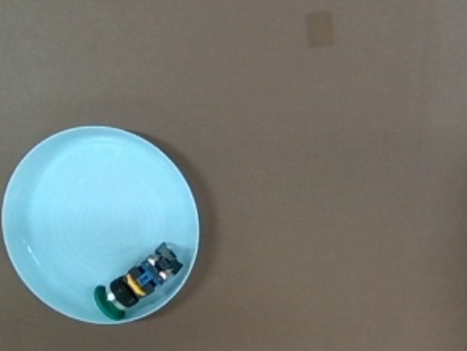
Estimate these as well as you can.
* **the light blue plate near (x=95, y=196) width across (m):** 0.185
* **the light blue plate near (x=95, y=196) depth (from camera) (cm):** 57.7
